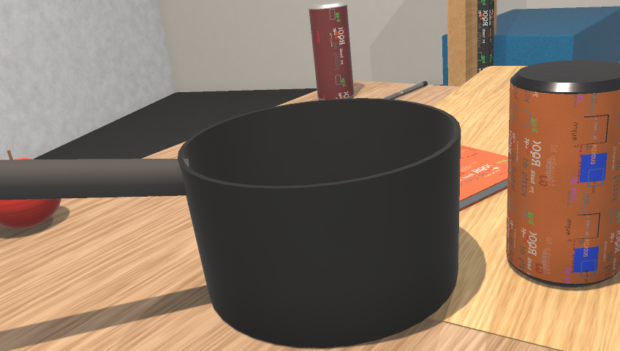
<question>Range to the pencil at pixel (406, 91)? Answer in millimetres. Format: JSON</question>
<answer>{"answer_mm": 804}</answer>
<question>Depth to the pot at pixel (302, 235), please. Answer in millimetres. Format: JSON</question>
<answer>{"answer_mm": 279}</answer>
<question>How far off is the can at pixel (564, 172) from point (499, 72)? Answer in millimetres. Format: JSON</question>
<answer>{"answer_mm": 607}</answer>
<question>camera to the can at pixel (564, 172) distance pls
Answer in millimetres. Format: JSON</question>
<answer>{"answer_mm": 305}</answer>
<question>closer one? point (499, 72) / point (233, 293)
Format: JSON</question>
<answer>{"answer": "point (233, 293)"}</answer>
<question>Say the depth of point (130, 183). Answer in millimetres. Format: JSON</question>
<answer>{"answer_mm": 315}</answer>
